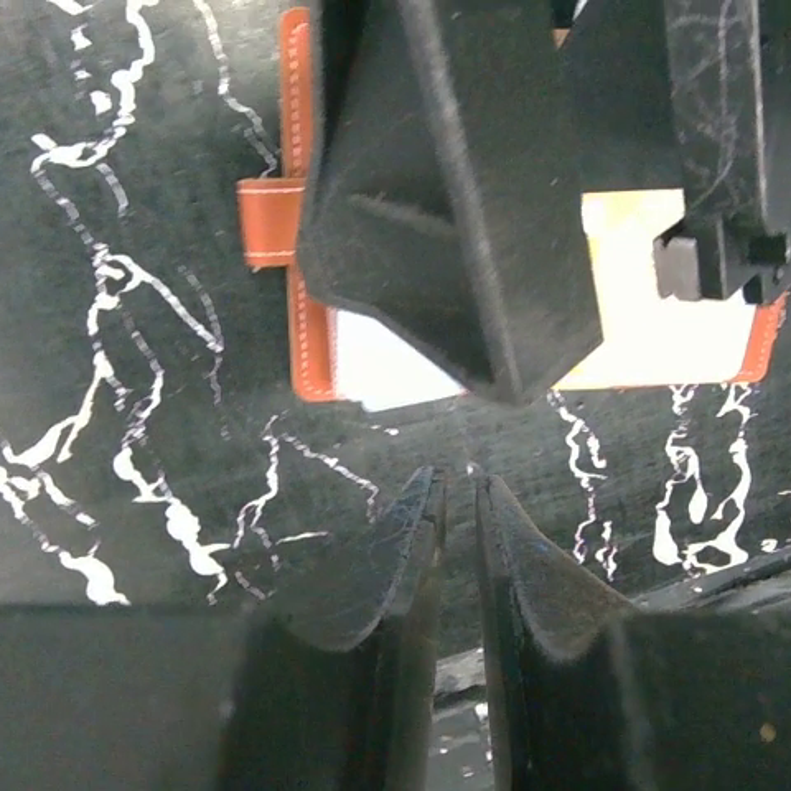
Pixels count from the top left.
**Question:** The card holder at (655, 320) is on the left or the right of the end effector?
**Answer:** Right, as far as I can tell.

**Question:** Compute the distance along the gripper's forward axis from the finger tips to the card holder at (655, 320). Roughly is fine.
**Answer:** I'd say 8 centimetres.

